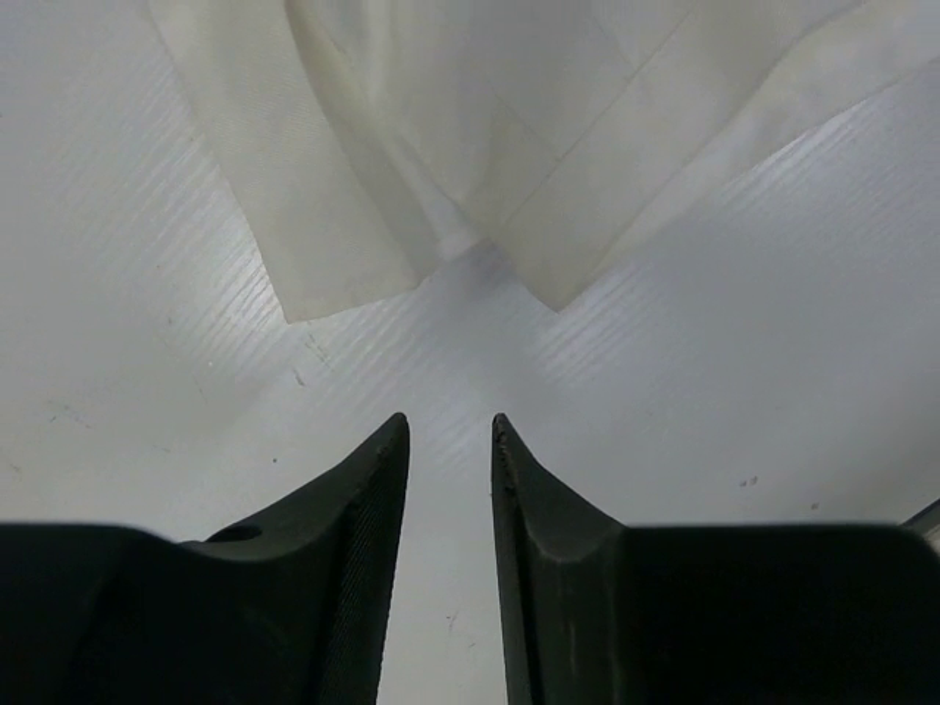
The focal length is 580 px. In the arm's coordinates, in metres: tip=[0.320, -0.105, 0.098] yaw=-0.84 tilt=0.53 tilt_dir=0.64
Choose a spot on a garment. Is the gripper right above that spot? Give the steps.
Garment: at (387, 132)
Where the gripper would land: (444, 323)
Gap right in the image ≈ -0.019 m
Gap up in the image ≈ 0.071 m
Image right, in the arm's axes = (cos(yaw), sin(yaw)) = (cos(-0.84), sin(-0.84)) = (0.667, -0.745)
Image up, in the arm's axes = (-sin(yaw), cos(yaw)) = (0.745, 0.667)
Move = gap right × image right + gap up × image up = -0.019 × (0.667, -0.745) + 0.071 × (0.745, 0.667) = (0.040, 0.062) m
New position = tip + move = (0.320, -0.105) + (0.040, 0.062) = (0.360, -0.043) m
Distance to move = √(0.040² + 0.062²) = 0.074 m
Lined up (within 0.02 m)? 0.074 ≥ 0.02, so no
